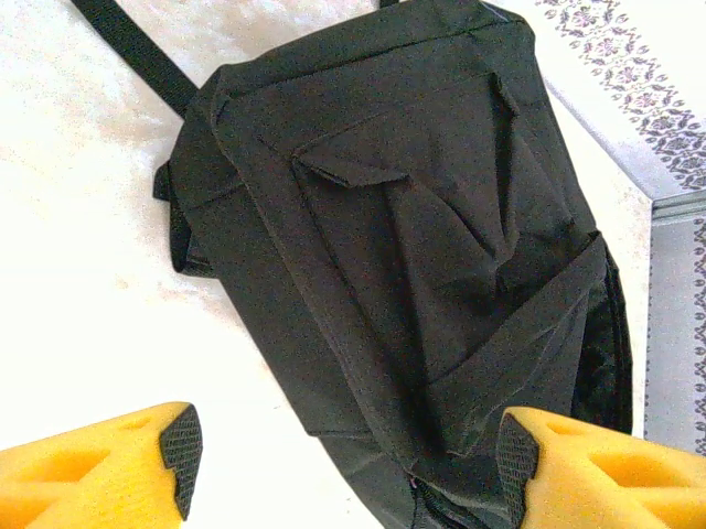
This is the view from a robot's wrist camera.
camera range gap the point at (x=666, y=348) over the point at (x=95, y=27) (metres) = 0.472
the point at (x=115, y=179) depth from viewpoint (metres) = 0.263
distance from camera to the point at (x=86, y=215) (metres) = 0.252
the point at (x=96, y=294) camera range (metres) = 0.250
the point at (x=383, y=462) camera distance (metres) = 0.249
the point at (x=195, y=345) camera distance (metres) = 0.279
